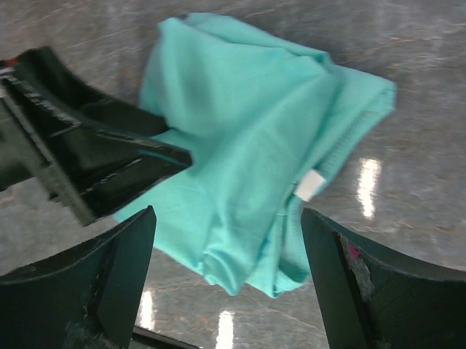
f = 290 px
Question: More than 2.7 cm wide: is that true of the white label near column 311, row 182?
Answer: no

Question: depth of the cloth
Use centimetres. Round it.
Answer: about 22 cm

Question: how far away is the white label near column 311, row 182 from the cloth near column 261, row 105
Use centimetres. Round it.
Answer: about 7 cm

